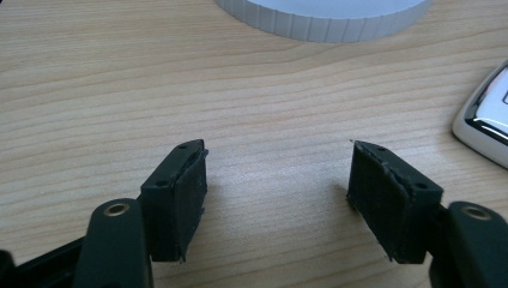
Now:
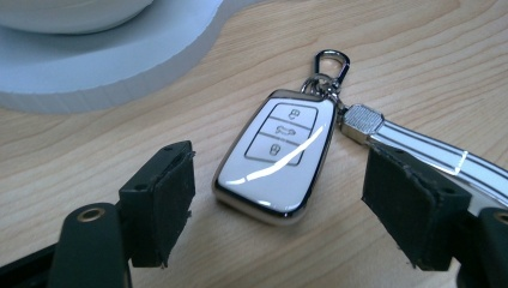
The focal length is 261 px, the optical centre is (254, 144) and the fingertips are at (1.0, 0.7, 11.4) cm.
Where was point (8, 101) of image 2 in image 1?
[262, 19]
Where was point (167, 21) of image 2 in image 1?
out of view
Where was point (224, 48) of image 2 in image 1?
[439, 15]
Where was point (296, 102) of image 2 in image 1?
out of view
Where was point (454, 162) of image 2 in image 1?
out of view
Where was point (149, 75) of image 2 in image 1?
[385, 19]
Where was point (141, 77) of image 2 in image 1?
[380, 19]
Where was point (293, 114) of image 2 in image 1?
out of view
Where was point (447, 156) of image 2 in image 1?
out of view
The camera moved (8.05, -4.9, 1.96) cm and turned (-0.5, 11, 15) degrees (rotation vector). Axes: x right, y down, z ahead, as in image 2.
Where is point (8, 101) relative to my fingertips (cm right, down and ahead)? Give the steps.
Match in image 1: (262, 19)
Lens distortion: small
With the camera's turn undone = (262, 19) rotated by (0.5, -11, -15) degrees = (178, 22)
Shift in x = 178 - 8 = 170 px
Pixels from centre = 178 - 254 = -76 px
Depth = (focal length * move right - pixels from centre * move ahead) / shift = (261 * 8.05 - (-76) * 1.96) / 170 = (2101.05 - (-148.96)) / 170 = 2250.01 / 170 = 13.2 cm
Right of the camera = (x - centre x) * depth / focal length = (8 - 254) * 13.2 / 261 = -12.4 cm
Down from the camera = (y - centre y) * depth / focal length = (101 - 144) * 13.2 / 261 = -2.2 cm
From the fingertips = (right, down, depth) - fingertips = (-12.4, -2.2, 13.2) - (1.0, 0.7, 11.4) = (-13.4, -2.9, 1.8) cm
Between the fingers? no
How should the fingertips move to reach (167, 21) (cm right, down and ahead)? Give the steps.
Match in image 1: out of view, so can't triangulate
Estimated depth ≈ 15.7 cm
Right of the camera = (x - centre x) * depth / focal length = (167 - 254) * 15.7 / 261 = -5.2 cm
Down from the camera = (y - centre y) * depth / focal length = (21 - 144) * 15.7 / 261 = -7.4 cm
From the fingertips = (right, down, depth) - fingertips = (-5.2, -7.4, 15.7) - (1.0, 0.7, 11.4) = (-6.2, -8.1, 4.3) cm
Between the fingers? no
